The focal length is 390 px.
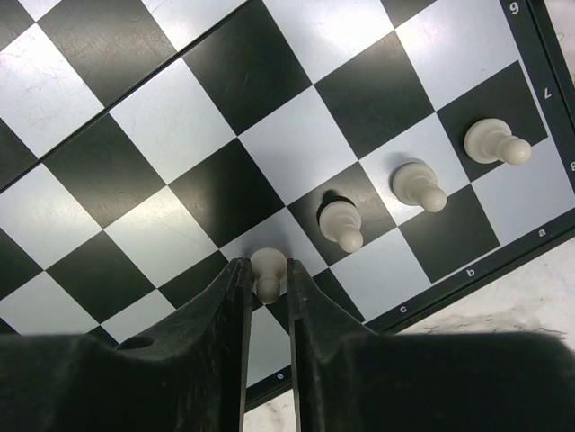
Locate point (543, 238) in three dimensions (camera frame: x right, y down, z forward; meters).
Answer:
(0.104, 0.009, 0.158)

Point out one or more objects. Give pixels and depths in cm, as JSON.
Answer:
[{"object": "chequered board", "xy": [34, 90], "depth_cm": 12.8}, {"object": "pale pawn", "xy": [268, 263], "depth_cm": 15.2}]

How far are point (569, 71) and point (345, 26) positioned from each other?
93 mm

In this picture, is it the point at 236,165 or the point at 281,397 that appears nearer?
the point at 236,165

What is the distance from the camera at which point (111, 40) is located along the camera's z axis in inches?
4.89

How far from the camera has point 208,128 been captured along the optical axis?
0.445 feet

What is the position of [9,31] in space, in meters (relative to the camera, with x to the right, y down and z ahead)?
(-0.088, -0.058, 0.122)

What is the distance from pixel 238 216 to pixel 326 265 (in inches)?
1.61

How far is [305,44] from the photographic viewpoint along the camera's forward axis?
0.419 ft

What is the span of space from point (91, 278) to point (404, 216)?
4.99 inches

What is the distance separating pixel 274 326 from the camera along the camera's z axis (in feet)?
0.547

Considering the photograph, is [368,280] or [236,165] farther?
[368,280]

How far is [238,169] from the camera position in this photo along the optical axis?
14.2cm

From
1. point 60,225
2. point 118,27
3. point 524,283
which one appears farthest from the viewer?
point 524,283

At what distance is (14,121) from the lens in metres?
0.132

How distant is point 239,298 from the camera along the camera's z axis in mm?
111

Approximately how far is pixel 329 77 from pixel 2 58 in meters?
0.107

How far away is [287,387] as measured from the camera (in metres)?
0.180
